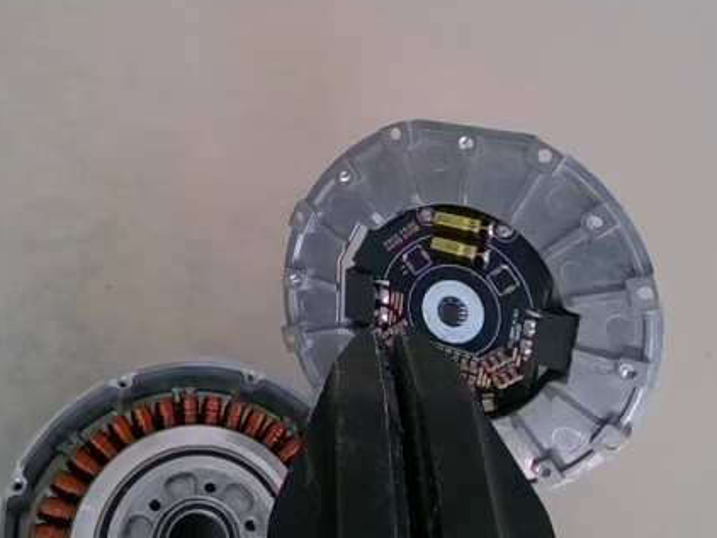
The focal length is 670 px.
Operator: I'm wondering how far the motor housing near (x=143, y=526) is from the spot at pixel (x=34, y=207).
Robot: 11.3 centimetres
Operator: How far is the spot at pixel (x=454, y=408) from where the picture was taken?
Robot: 7.8 centimetres
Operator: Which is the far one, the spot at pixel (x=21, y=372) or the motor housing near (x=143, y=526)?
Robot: the spot at pixel (x=21, y=372)
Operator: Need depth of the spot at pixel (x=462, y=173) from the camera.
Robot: 13.5 centimetres
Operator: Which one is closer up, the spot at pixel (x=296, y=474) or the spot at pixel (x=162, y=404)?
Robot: the spot at pixel (x=296, y=474)
